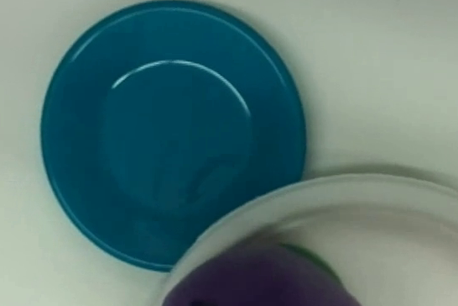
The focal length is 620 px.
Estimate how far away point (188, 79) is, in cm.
23.1
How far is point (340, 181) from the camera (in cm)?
23.3
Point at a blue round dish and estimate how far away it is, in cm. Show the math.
Pixel: (175, 132)
Edge pixels: (57, 198), (274, 48)
Size in the image = √((274 − 57)² + (198 − 48)²) = 264 px
True size ≈ 9.9 cm
Depth = focal length × true size ÷ size in the image = 620 × 9.9 ÷ 264 = 23.2 cm
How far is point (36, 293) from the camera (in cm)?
24.6
